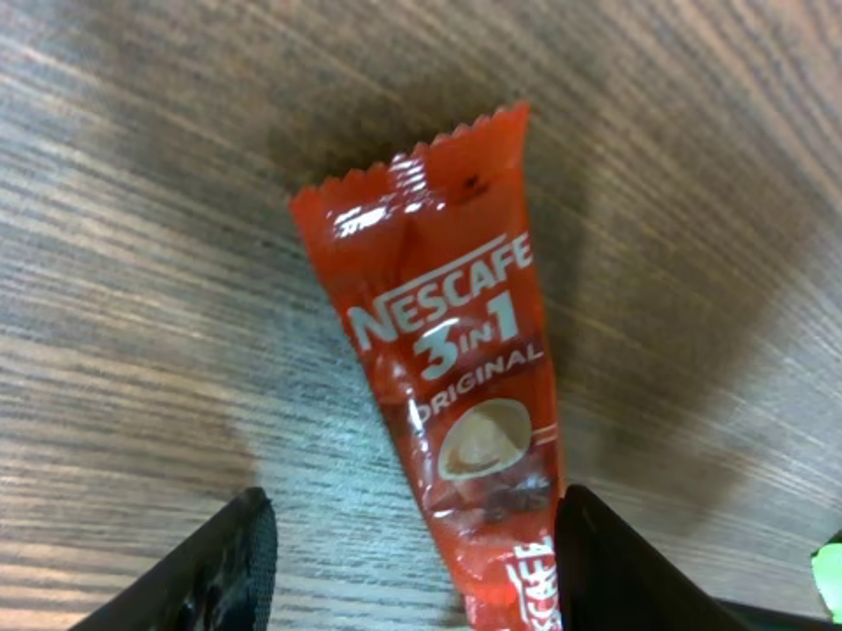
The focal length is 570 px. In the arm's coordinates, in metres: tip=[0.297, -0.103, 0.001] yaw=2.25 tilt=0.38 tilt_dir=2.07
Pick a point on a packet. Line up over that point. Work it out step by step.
Packet: at (411, 226)
Spot straight below the gripper: (400, 489)
Error right in the picture: about 0.003 m
Error up in the picture: about 0.048 m
Picture right, in the arm's axes = (cos(yaw), sin(yaw)) = (cos(2.25), sin(2.25)) = (-0.628, 0.778)
Picture up, in the arm's axes = (-sin(yaw), cos(yaw)) = (-0.778, -0.628)
Move = error right * picture right + error up * picture up = 0.003 * (-0.628, 0.778) + 0.048 * (-0.778, -0.628) = (-0.039, -0.028) m
New position = tip + move = (0.297, -0.103) + (-0.039, -0.028) = (0.258, -0.131) m
Distance to move = sqrt((-0.039)^2 + (-0.028)^2) = 0.048 m
Already lined up (within 0.02 m)? 0.048 >= 0.02, so no
